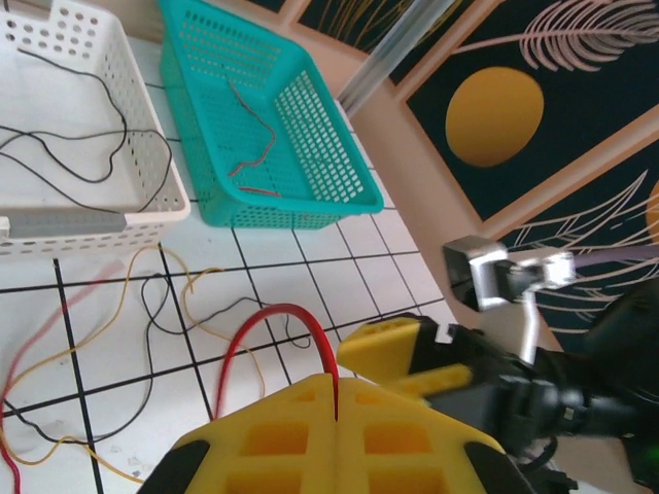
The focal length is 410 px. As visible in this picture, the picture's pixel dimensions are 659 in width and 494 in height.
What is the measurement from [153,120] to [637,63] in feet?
2.19

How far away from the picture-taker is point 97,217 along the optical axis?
328 mm

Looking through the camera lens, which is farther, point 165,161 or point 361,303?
point 361,303

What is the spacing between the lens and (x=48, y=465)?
0.965 ft

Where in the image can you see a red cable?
(271, 310)

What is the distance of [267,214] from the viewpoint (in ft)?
1.60

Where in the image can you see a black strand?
(151, 321)

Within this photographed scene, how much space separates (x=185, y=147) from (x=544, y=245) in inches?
23.22

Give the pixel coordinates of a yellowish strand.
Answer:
(127, 283)

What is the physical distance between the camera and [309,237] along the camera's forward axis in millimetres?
607

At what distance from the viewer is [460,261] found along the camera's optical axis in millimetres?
255

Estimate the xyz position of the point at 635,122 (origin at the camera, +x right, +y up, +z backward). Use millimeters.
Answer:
(454, 186, -593)

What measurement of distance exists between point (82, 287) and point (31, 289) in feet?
0.13

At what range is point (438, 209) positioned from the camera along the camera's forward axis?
824 millimetres

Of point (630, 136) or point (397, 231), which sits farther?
point (397, 231)

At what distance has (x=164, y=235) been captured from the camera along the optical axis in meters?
0.42

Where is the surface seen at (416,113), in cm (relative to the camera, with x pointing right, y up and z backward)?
(18.5, 28.2, -84.5)

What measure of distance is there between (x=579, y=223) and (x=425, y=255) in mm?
286

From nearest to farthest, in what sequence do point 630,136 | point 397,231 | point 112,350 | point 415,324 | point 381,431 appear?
1. point 381,431
2. point 415,324
3. point 112,350
4. point 630,136
5. point 397,231

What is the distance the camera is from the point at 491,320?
260mm
